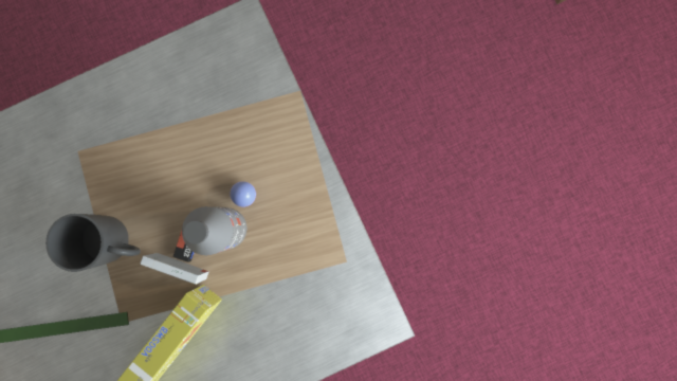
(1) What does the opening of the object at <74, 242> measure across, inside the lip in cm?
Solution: 8
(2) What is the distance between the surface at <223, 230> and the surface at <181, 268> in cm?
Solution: 14
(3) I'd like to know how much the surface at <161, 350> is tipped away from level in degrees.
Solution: 0
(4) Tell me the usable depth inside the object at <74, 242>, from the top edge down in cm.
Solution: 11
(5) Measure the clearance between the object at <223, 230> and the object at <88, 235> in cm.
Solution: 9
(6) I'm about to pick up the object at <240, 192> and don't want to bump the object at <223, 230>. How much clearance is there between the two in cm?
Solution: 1
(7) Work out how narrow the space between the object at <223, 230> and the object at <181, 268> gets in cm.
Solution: 4
